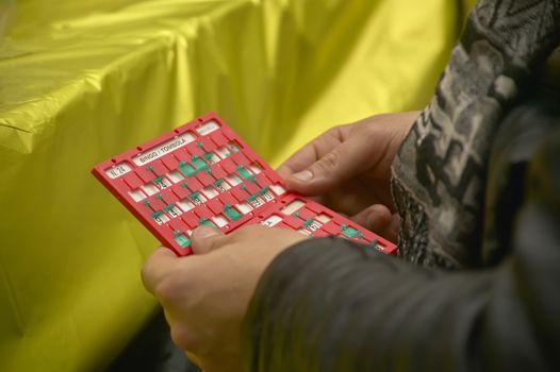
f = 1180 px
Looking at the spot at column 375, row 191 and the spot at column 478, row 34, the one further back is the spot at column 375, row 191.
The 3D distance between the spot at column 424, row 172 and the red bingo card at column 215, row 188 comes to one hundred sixty-three millimetres.
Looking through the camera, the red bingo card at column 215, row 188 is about eight hundred fifteen millimetres away.
